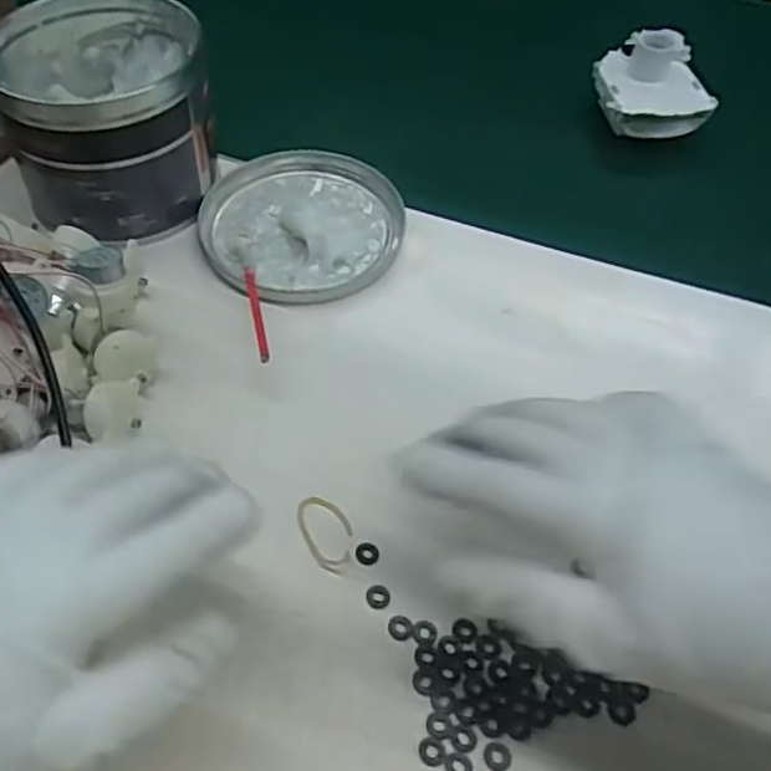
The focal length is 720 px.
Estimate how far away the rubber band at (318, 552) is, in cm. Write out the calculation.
Edges: (305, 498), (342, 574)
Physical span ≈ 4.0 cm
Span in the image = √((342 − 305)² + (574 − 498)²) = 85 px
Distance = focal length × physical span ÷ span in the image = 720 × 4.0 ÷ 85 = 33.9 cm
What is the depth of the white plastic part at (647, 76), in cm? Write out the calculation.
Edges: (632, 32), (686, 135)
Physical span ≈ 8.3 cm
Span in the image = √((686 − 632)² + (135 − 32)²) = 116 px
Distance = focal length × physical span ÷ span in the image = 720 × 8.3 ÷ 116 = 51.5 cm
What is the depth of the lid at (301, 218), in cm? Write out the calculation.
Edges: (196, 224), (405, 224)
Physical span ≈ 13.8 cm
Span in the image = 405 − 196 = 209 px
Distance = focal length × physical span ÷ span in the image = 720 × 13.8 ÷ 209 = 47.5 cm
